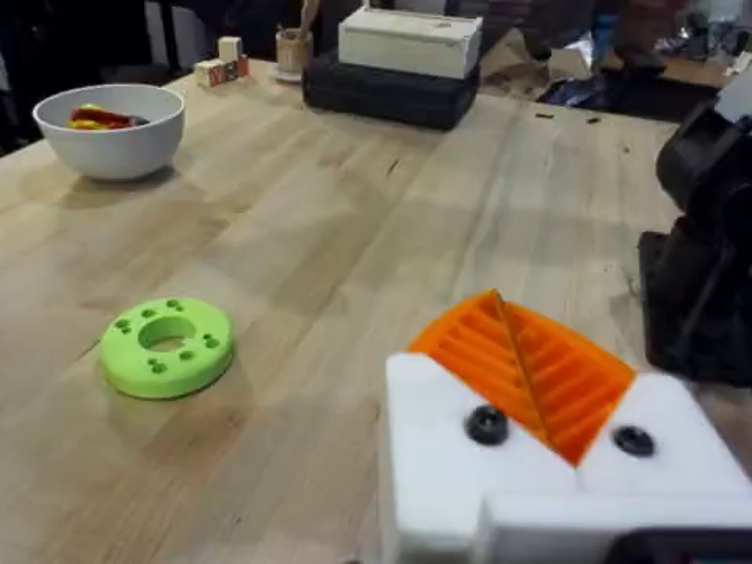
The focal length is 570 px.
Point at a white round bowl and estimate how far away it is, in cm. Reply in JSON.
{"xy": [107, 129], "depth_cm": 60.5}
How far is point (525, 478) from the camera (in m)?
0.101
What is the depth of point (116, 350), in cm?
38.0
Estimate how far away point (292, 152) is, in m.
0.709
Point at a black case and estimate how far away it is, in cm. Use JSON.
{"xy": [387, 86], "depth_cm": 78.6}
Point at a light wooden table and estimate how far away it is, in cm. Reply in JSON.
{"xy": [379, 204], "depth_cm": 60.9}
